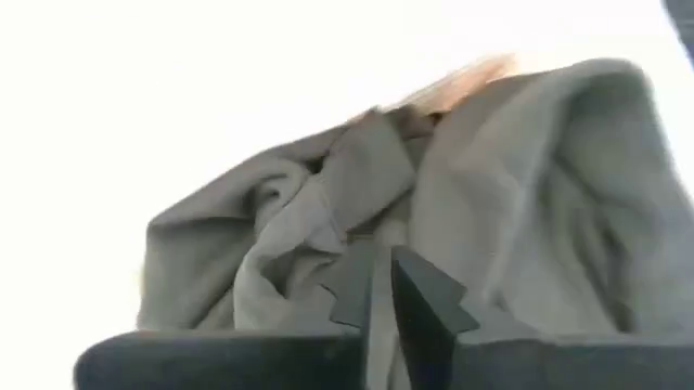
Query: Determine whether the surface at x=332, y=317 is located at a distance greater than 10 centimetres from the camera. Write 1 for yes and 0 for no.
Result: 0
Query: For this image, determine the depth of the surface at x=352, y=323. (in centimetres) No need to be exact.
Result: around 6 centimetres
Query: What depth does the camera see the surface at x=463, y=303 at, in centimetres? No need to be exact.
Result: around 7 centimetres
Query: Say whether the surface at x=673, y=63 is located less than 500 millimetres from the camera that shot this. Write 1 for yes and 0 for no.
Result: 1
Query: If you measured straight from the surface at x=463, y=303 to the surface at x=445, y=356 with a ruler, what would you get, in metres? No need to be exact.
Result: around 0.01 metres
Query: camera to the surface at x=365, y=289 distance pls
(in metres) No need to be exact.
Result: around 0.07 metres
